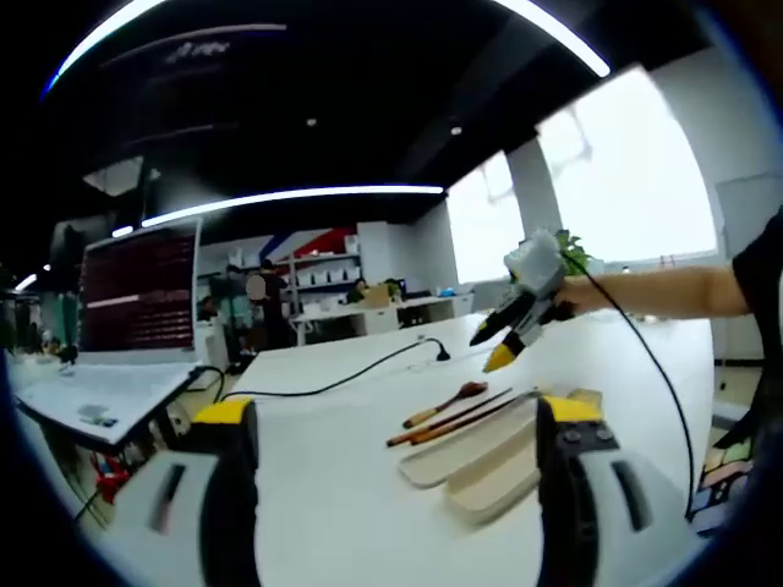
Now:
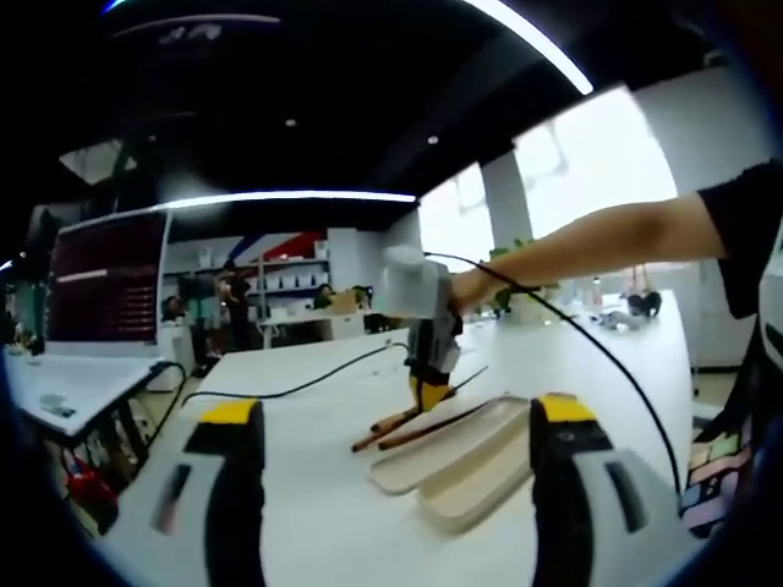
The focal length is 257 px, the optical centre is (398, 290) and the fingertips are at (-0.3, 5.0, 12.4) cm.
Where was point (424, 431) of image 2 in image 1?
[454, 427]
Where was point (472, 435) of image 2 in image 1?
[500, 431]
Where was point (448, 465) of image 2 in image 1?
[475, 459]
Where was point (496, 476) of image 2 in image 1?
[521, 470]
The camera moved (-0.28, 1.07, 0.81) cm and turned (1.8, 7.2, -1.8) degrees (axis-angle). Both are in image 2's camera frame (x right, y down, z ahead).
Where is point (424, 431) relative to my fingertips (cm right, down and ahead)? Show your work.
Match in image 1: (454, 427)
Lens distortion: too large to triangulate
Depth ≈ 28.5 cm
Right of the camera ≈ 3.2 cm
Down from the camera ≈ 17.7 cm
Offset = (right, down, depth) − fingertips = (3.2, 17.7, 28.5) − (-0.3, 5.0, 12.4) = (3.5, 12.7, 16.1) cm
Between the fingers? no
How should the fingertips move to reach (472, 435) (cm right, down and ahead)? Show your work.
Match in image 1: (500, 431)
Lens distortion: too large to triangulate
Depth ≈ 26.1 cm
Right of the camera ≈ 8.8 cm
Down from the camera ≈ 17.3 cm
Offset = (right, down, depth) − fingertips = (8.8, 17.3, 26.1) − (-0.3, 5.0, 12.4) = (9.1, 12.3, 13.7) cm
Between the fingers? no
